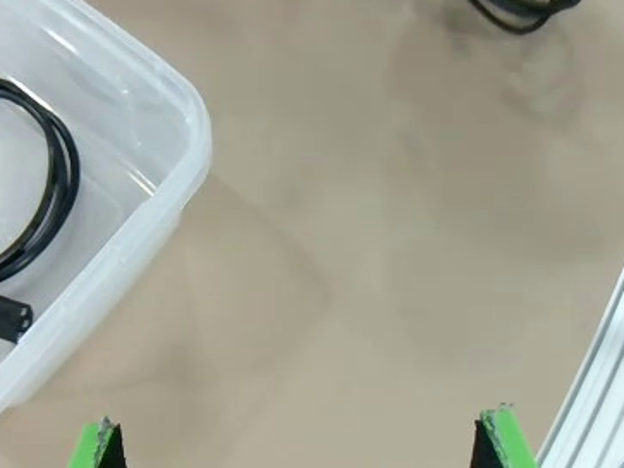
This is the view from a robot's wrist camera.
**Question:** Is the point at (294,387) in excess of 30cm from the lens? Answer in JSON.
**Answer:** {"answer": true}

**Question:** Checking: how far is the point at (294,387) from the point at (573,406)? Use cm. Answer in JSON.
**Answer:** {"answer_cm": 32.3}

**Question:** distance from camera to the point at (174,24)? Use cm. Answer in JSON.
**Answer:** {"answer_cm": 44.6}

**Question:** how far is it the point at (253,279) to the point at (367,446)
Use cm. Answer in JSON.
**Answer:** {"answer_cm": 12.5}

**Question:** So how far is the point at (98,389) from the point at (219,460)? Use cm. Answer in JSON.
**Answer:** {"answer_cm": 8.3}

